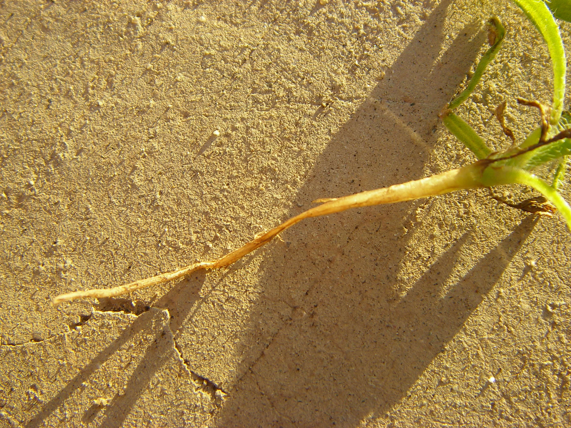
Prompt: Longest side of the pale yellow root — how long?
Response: It measures roughly 0.080 metres.

